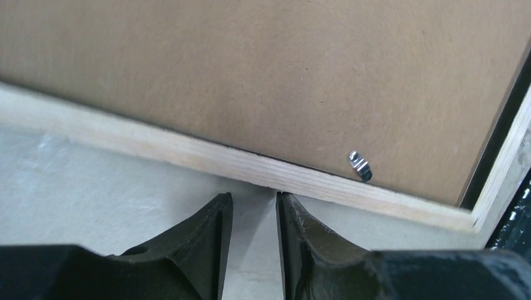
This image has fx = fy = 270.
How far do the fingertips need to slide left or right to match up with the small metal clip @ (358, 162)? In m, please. 0.060 m to the right
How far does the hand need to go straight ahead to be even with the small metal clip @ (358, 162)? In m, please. about 0.021 m
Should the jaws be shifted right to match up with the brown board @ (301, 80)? yes
